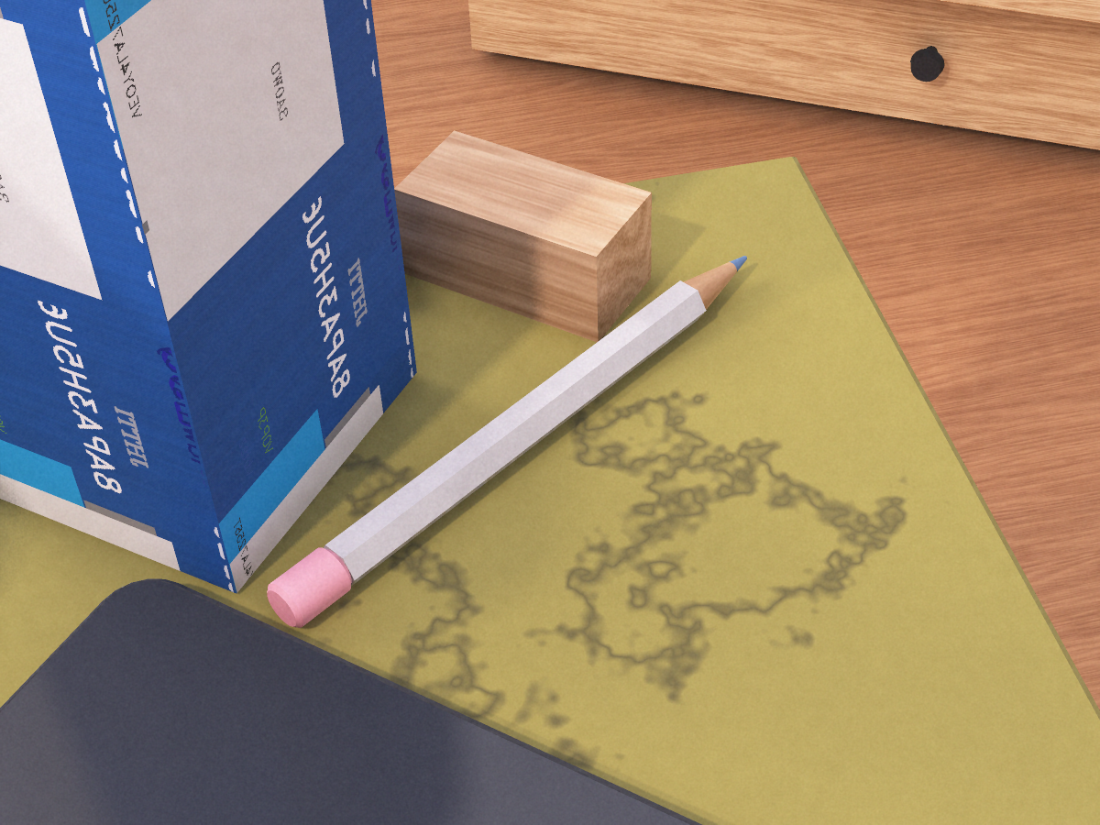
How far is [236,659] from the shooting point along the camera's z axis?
1.063 feet

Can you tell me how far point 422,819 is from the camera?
298mm

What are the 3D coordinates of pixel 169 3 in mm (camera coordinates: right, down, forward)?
(-60, -65, 268)

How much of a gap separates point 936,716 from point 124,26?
189mm

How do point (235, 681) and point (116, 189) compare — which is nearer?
point (116, 189)

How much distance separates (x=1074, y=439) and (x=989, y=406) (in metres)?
0.064

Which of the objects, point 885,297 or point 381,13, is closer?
point 885,297

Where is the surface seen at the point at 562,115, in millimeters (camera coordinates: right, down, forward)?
(11, -265, 1515)

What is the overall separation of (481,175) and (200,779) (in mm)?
163

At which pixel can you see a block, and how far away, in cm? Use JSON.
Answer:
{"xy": [525, 234], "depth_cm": 38.6}

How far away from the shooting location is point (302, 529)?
1.176ft

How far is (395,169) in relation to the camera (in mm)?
1466

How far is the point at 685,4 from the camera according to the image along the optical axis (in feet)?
4.781

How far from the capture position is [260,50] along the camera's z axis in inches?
11.62

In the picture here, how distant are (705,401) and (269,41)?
0.135 meters

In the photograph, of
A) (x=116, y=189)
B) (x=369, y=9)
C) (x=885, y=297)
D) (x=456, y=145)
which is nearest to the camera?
(x=116, y=189)

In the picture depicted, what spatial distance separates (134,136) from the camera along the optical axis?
0.888 feet

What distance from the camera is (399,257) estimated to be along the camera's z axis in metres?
0.366
